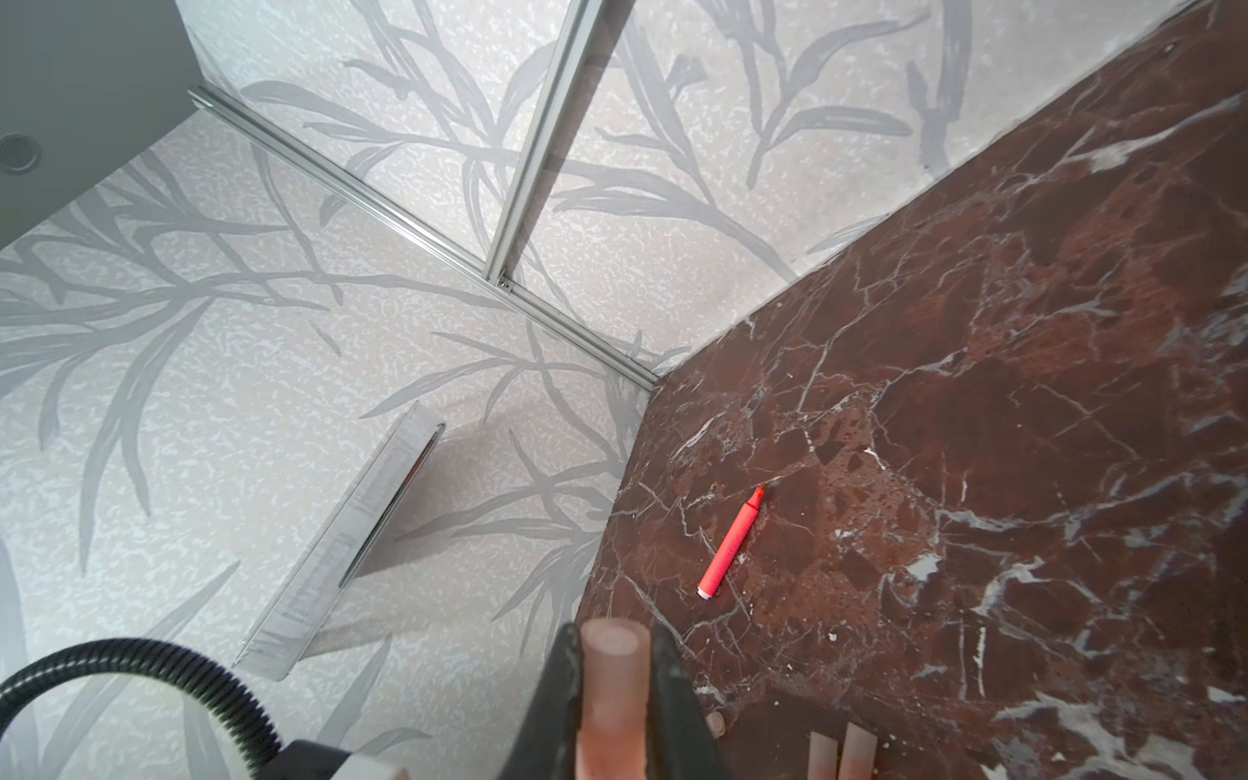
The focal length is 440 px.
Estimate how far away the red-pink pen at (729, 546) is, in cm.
42.0
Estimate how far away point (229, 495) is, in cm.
62.5
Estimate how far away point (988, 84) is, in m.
0.404
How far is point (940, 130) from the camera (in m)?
0.446
